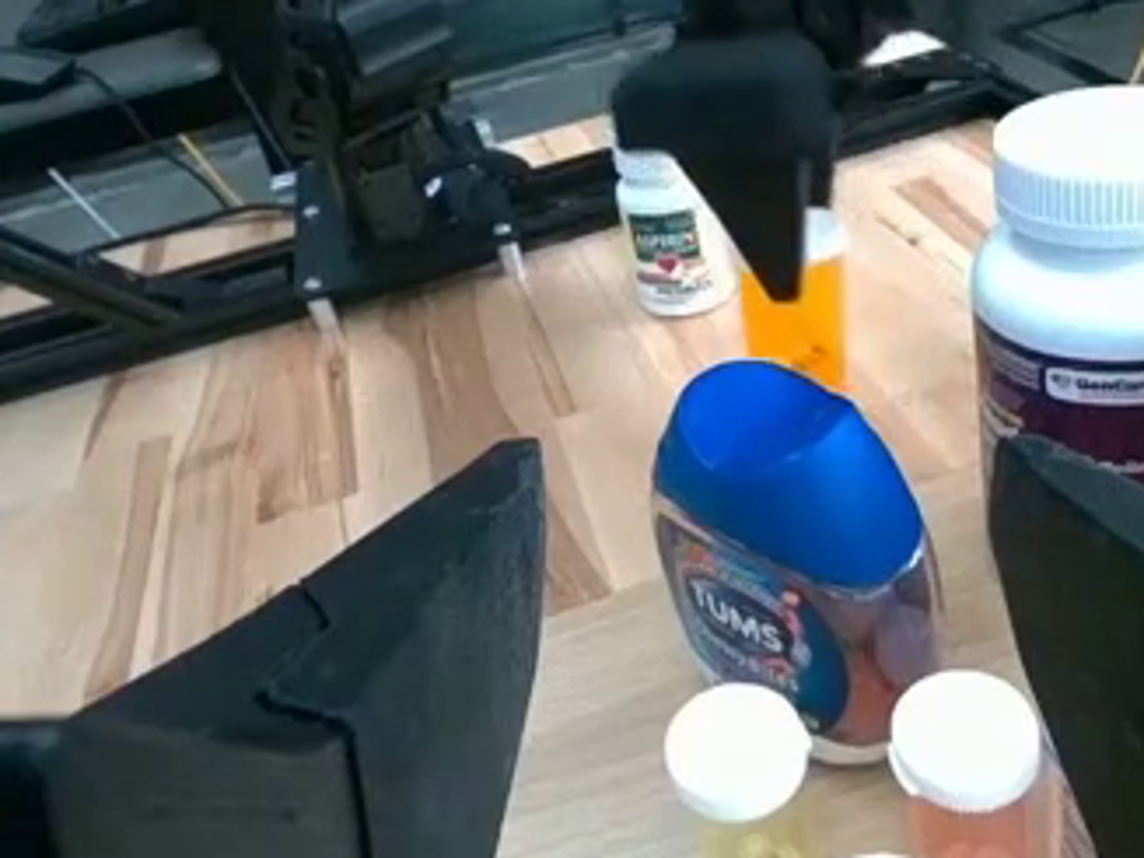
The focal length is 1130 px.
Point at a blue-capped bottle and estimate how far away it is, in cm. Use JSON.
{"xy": [792, 537], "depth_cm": 23.2}
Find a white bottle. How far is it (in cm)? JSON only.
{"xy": [1114, 281], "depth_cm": 24.2}
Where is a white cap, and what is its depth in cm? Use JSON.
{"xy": [1114, 152], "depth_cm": 24.0}
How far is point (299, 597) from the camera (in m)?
0.072
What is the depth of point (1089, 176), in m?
0.236
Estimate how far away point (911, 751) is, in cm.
20.0
